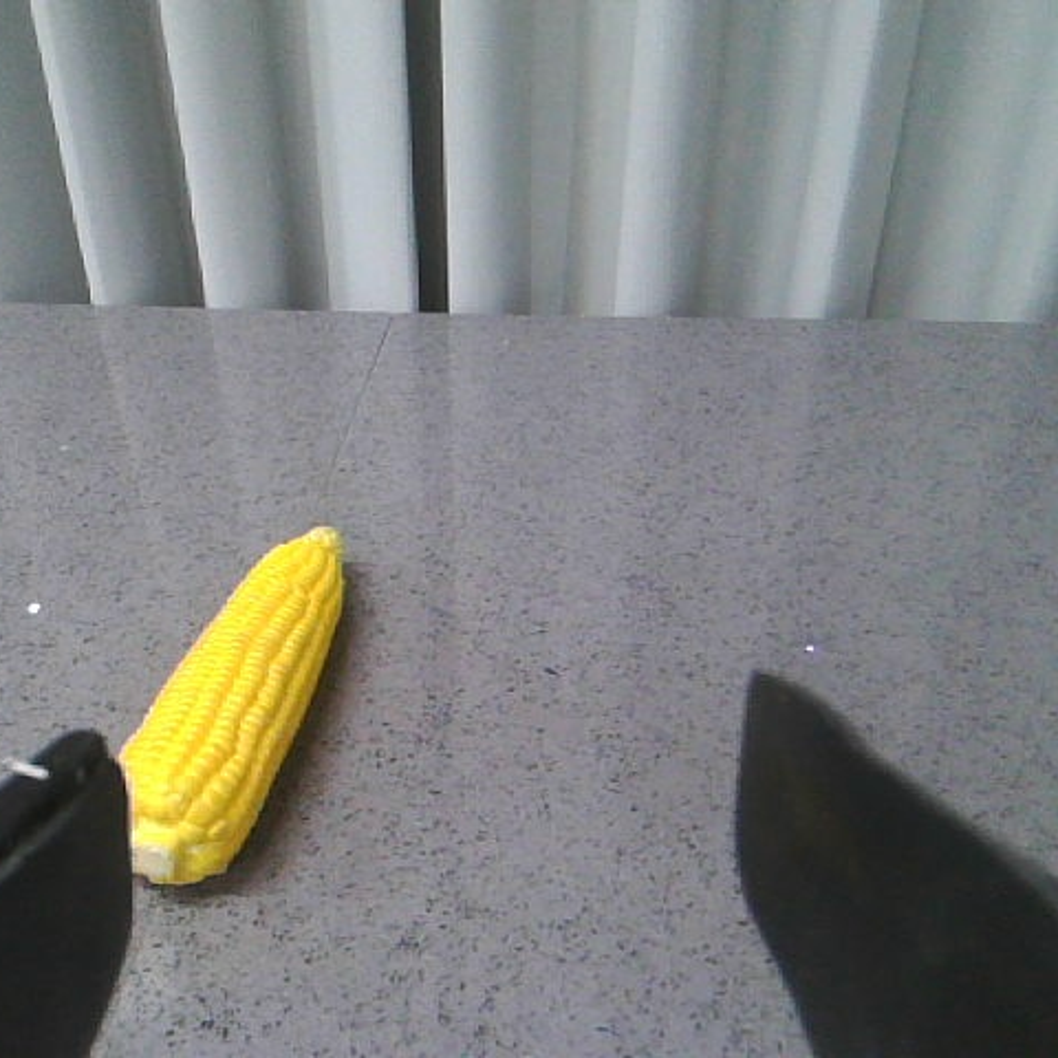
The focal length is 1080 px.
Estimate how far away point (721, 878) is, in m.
0.355
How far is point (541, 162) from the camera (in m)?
0.713
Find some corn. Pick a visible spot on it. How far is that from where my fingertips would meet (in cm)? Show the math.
Where the fingertips would meet: at (446, 801), depth ≈ 11.7 cm
Corn: at (201, 759), depth ≈ 34.4 cm
Forward = object depth − fingertip depth = 34.4 − 11.7 = 22.7 cm
Right of the fingertips ≈ -7.1 cm
Down from the fingertips ≈ 4.9 cm
Distance = √(forward² + right² + down²) = √(22.7² + (-7.1)² + 4.9²) = 24.3 cm
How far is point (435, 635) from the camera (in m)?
0.463
